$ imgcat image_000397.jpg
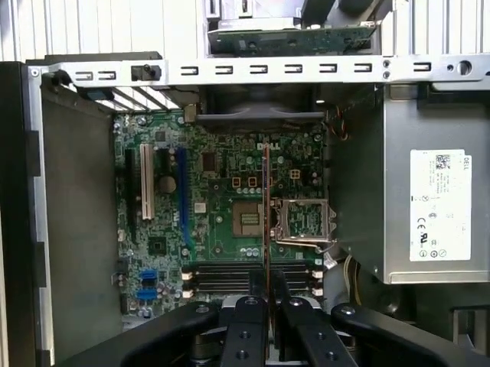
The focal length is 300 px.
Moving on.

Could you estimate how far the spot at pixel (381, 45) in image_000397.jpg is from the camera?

Around 35.2 cm.

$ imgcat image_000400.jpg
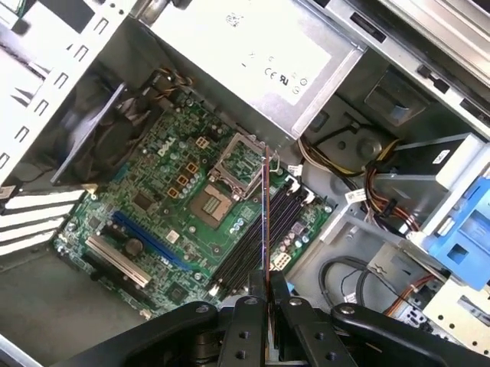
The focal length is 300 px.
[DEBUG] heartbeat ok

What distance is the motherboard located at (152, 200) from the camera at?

The depth is 35.6 cm.

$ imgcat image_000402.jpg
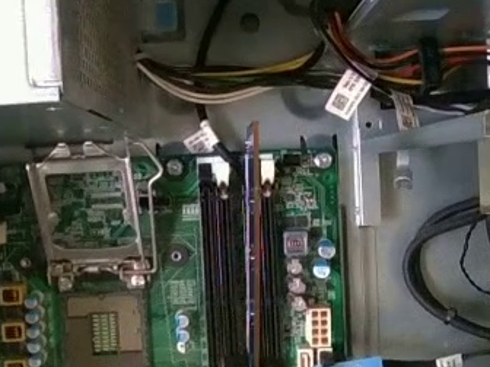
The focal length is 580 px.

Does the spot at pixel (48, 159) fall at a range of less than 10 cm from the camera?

No

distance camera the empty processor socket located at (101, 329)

It's roughly 27.9 cm from the lens.

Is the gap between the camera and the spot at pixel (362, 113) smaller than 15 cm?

No

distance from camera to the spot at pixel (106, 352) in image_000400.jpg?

That's 8.2 cm.

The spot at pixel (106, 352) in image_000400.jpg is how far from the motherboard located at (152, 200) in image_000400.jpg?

About 28.6 cm, straight-line.

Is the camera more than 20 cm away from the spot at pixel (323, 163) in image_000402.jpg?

Yes

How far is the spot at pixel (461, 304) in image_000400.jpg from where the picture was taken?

Looks like 21.0 cm.

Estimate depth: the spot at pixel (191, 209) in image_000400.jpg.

Its depth is about 35.5 cm.

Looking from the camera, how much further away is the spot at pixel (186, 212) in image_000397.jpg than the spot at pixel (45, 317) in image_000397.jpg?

Roughly 14.4 cm farther from the camera.

